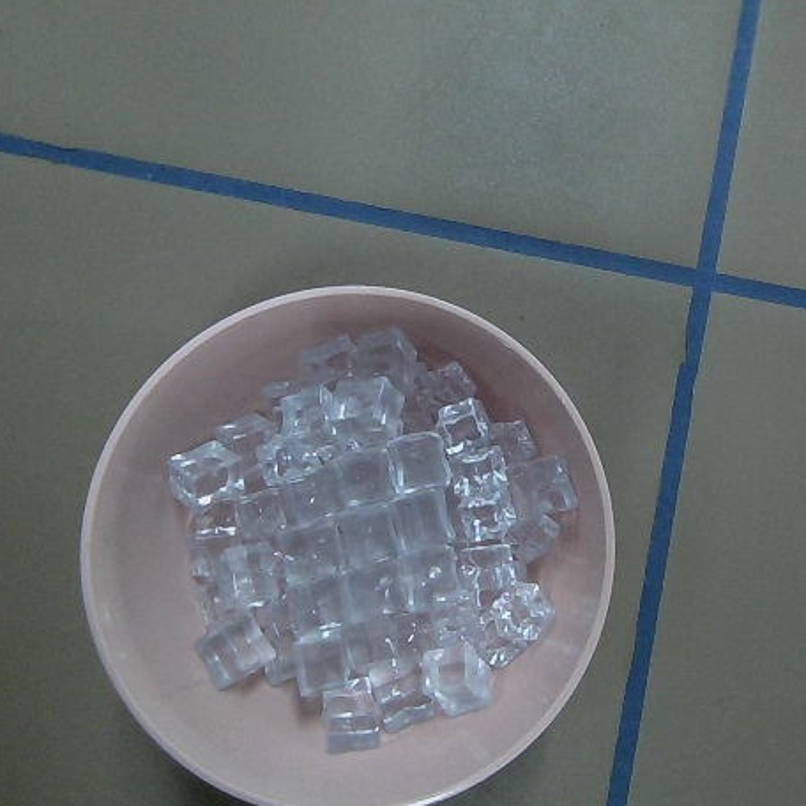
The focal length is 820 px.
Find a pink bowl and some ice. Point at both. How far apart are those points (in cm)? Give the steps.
Pink bowl: at (244, 739), depth ≈ 33.5 cm
Ice: at (234, 647), depth ≈ 35.5 cm
Offset in the image plane ≈ 3.4 cm
Depth offset = 35.5 - 33.5 = 2.0 cm
Distance = √(offset in the image plane² + depth offset²) = √(3.4² + 2.0²) = 3.9 cm
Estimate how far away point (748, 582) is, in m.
0.414
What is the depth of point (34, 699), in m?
0.392
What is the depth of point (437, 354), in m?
0.361
